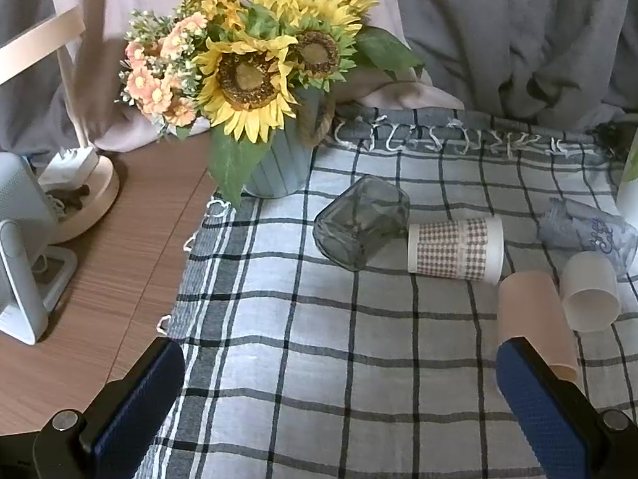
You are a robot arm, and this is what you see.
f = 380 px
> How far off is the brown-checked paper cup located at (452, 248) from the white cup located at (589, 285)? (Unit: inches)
5.6 in.
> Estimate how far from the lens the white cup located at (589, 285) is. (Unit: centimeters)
30.2 cm.
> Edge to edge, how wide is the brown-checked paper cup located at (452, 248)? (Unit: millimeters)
56 mm.
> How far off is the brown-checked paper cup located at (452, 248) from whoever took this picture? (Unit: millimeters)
352 mm.
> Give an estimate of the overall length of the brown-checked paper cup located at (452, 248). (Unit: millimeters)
94 mm.
